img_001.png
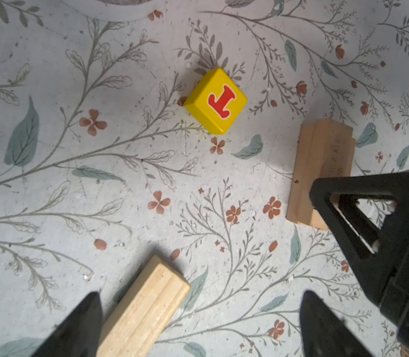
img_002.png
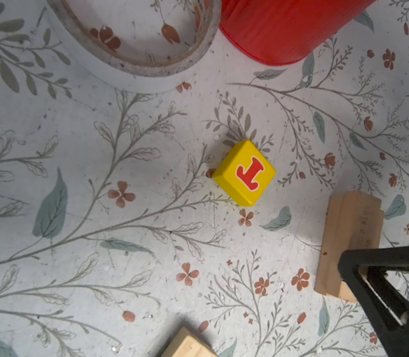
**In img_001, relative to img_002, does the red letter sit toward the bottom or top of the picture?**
Top.

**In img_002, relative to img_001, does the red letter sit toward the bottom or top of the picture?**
Bottom.

